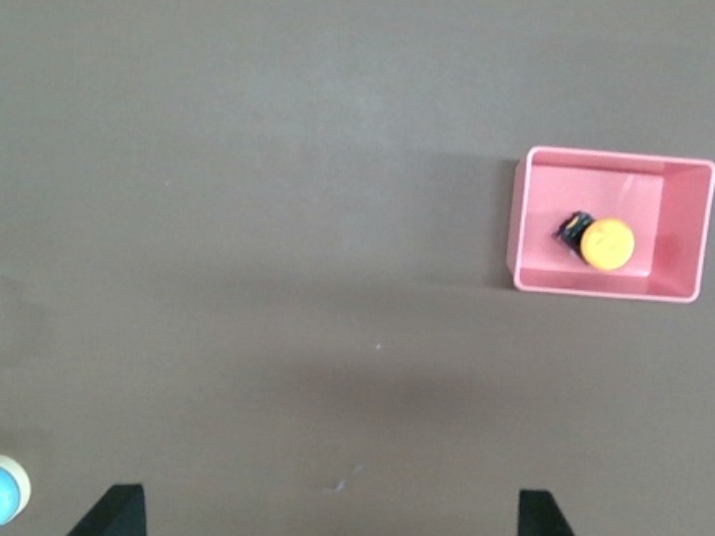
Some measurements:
How long would a straight line from the spot at 592,17 to the spot at 294,176 be?
(a) 41.0 centimeters (b) 28.1 centimeters
b
need distance the spot at 53,122 to the spot at 692,217
(a) 52.8 centimeters (b) 92.6 centimeters
a
How much distance separates the camera from the spot at 592,17?
(a) 94.6 centimeters (b) 51.9 centimeters (c) 28.5 centimeters (d) 172.4 centimeters
b
